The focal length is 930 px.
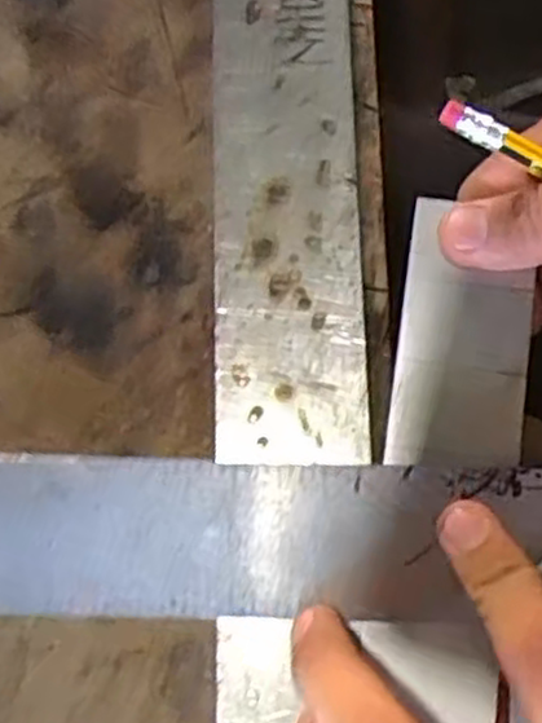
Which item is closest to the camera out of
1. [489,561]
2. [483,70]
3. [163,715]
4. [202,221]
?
[489,561]

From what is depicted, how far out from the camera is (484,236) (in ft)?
0.868

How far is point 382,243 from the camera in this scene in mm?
285

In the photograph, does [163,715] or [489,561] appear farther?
[163,715]

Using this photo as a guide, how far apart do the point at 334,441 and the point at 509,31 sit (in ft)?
1.666

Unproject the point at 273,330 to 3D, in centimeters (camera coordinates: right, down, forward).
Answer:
(0.1, -1.0, 28.0)

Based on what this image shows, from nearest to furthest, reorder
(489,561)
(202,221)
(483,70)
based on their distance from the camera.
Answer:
(489,561) < (202,221) < (483,70)

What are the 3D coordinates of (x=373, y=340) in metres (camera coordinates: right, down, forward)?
(0.031, -0.006, 0.280)

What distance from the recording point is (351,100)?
293mm

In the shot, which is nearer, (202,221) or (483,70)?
(202,221)

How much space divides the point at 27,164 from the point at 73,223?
2.6 cm

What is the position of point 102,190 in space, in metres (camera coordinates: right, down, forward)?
(-0.053, -0.054, 0.296)

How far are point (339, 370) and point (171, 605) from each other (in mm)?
81

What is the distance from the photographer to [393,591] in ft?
0.848

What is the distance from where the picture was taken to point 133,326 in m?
0.286

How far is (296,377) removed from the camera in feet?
0.907

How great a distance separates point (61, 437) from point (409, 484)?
0.104 metres

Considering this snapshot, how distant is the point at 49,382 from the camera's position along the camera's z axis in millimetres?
285

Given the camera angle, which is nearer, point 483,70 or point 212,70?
point 212,70

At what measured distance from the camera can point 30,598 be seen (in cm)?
26.8

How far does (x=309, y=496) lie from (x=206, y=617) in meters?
0.044

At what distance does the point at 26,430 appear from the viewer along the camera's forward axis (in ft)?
0.930
